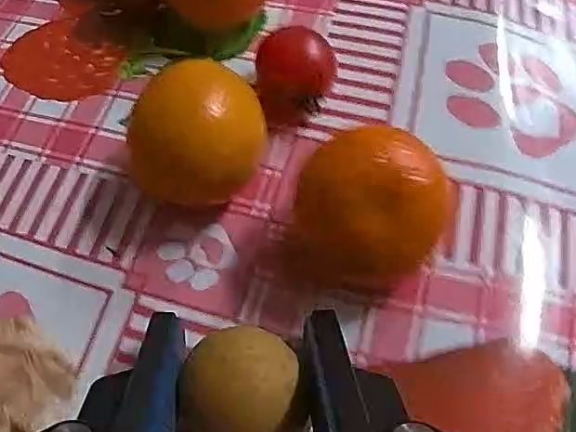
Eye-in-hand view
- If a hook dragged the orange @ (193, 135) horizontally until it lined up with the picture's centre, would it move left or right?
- Right.
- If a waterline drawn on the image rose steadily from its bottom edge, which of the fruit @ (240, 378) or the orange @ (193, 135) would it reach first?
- The fruit.
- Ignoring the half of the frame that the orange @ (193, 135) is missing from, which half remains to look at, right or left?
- Left.
